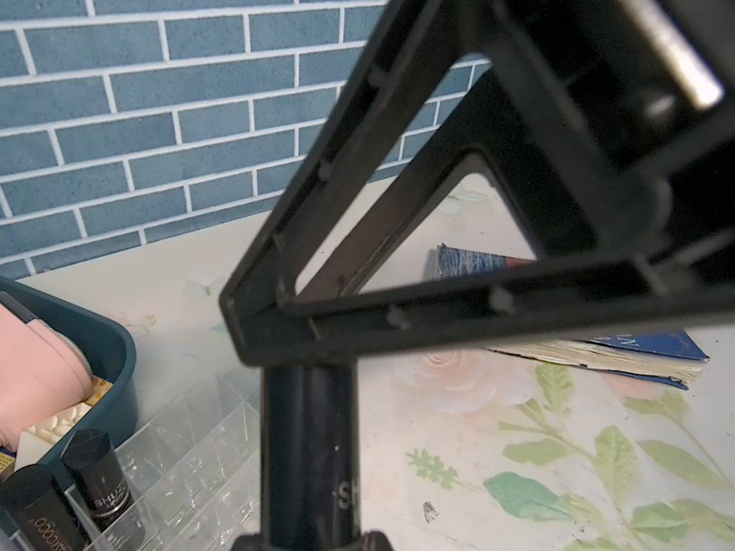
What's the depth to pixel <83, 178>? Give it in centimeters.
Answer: 44.1
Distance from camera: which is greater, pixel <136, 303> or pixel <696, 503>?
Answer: pixel <136, 303>
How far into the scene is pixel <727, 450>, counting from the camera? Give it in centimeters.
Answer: 35.3
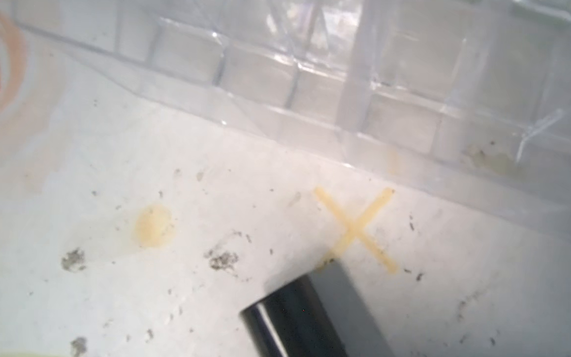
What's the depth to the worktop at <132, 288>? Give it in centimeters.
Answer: 11.3
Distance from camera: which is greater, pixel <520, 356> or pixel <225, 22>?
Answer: pixel <225, 22>
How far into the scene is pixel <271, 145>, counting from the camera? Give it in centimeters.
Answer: 10.9
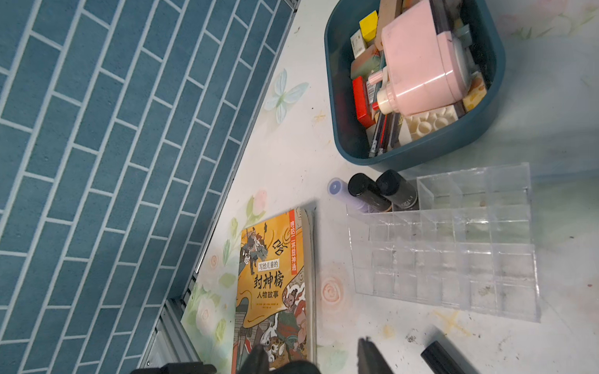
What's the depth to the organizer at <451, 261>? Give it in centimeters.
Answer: 24.4
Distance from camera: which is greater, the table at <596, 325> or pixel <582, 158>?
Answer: pixel <582, 158>
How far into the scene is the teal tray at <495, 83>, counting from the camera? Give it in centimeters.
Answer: 20.6
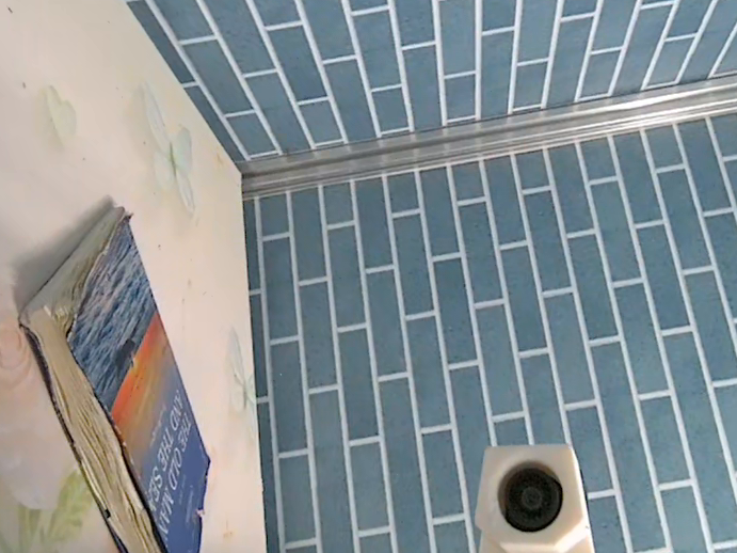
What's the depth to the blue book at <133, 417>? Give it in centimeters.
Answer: 44.3
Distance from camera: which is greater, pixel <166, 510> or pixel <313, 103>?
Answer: pixel <313, 103>
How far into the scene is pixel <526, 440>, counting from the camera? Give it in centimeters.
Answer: 77.1
